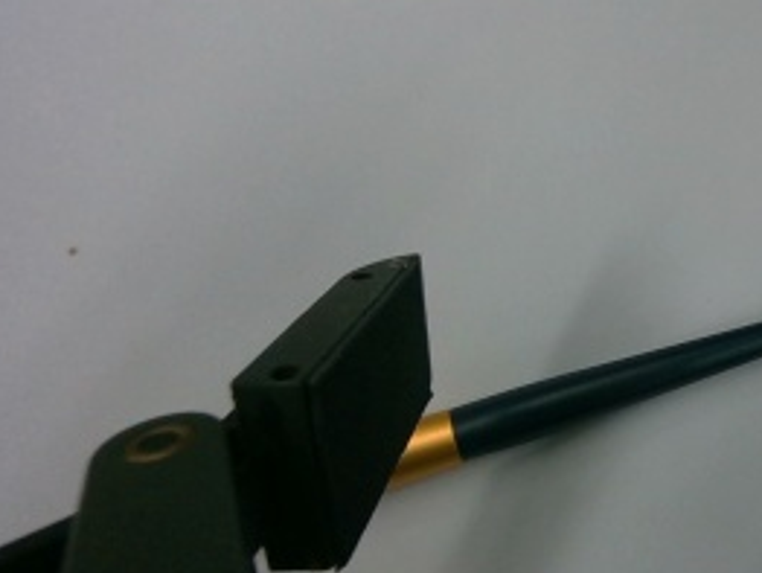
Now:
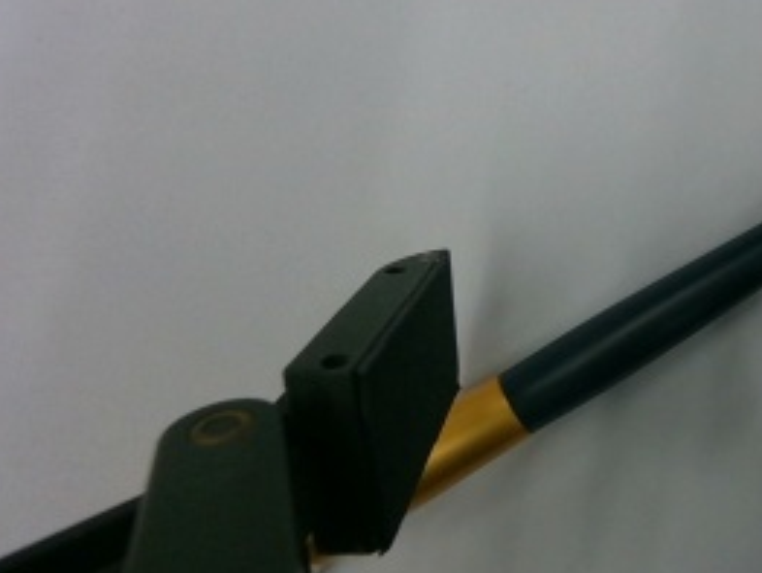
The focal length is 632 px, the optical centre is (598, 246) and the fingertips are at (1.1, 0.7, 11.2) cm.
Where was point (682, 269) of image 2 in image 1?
[600, 365]
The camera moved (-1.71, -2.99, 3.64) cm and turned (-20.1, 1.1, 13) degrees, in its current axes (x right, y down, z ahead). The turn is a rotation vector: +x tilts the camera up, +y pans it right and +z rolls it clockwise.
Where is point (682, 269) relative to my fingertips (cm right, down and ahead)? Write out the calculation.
Same point in image 1: (600, 365)
Lens distortion: small
With the camera's turn undone = (600, 365) rotated by (20.1, -1.1, -13) degrees = (589, 141)
Parallax in y = 141 - 269 = -128 px
Pixels from centre = 141 - 246 = -105 px
Depth = (focal length * move down - pixels from centre * move ahead) / parallax = (632 * (-2.99) - (-105) * 3.64) / (-128) = (-1889.68 - (-382.2)) / (-128) = -1507.48 / (-128) = 11.8 cm
Right of the camera = (x - centre x) * depth / focal length = (682 - 598) * 11.8 / 632 = 1.6 cm
Down from the camera = (y - centre y) * depth / focal length = (269 - 246) * 11.8 / 632 = 0.4 cm
From the fingertips = (right, down, depth) - fingertips = (1.6, 0.4, 11.8) - (1.1, 0.7, 11.2) = (0.5, -0.3, 0.6) cm
Between the fingers? maybe
